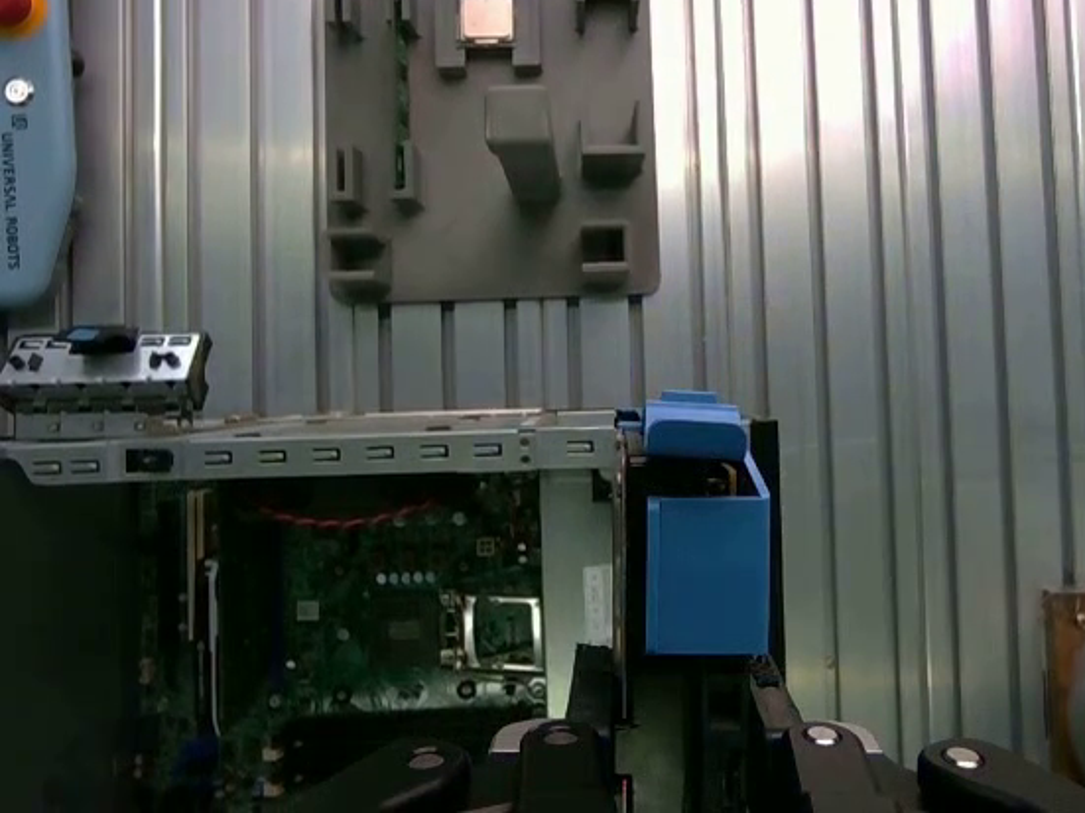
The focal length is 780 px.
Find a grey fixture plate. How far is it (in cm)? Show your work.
Position in the image: (457, 203)
Edges: (328, 132), (652, 121)
Size in the image = √((652 - 328)² + (132 - 121)²) = 324 px
Actual size ≈ 20.3 cm
Distance = focal length · actual size / size in the image = 780 · 20.3 / 324 = 48.9 cm
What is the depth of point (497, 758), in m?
0.109
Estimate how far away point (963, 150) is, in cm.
51.1
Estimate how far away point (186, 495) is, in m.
0.463
